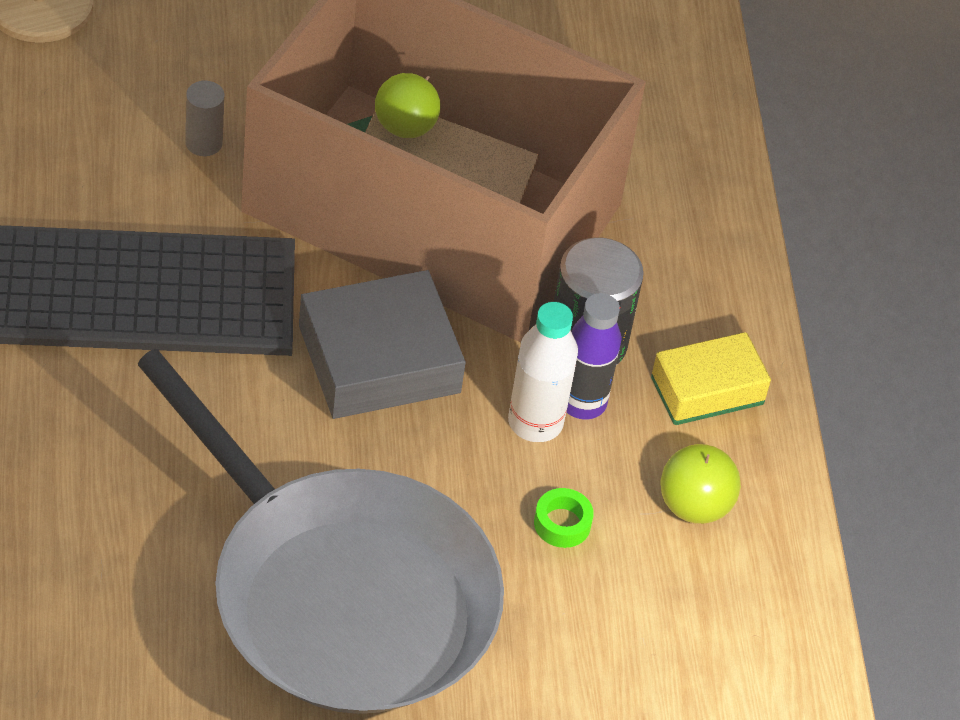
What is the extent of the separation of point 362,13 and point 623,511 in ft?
1.810

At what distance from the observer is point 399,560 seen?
247.5 centimetres

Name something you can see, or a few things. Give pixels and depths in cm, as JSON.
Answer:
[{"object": "pan", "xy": [347, 577], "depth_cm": 245.9}]

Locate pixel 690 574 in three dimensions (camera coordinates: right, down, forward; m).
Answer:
(0.182, 0.185, 2.499)

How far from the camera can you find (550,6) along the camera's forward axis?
2909 millimetres

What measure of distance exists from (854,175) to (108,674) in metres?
1.727

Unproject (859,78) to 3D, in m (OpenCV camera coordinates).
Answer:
(0.516, -0.383, 3.939)

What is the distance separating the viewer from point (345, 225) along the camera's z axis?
104.04 inches

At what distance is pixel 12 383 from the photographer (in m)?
2.556

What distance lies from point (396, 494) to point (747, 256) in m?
0.459

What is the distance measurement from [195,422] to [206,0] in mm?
567

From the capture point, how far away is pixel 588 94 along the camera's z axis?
2658mm

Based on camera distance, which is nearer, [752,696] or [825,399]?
[752,696]

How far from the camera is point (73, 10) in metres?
2.823

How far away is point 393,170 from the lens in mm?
2555

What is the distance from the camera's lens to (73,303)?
102.36 inches
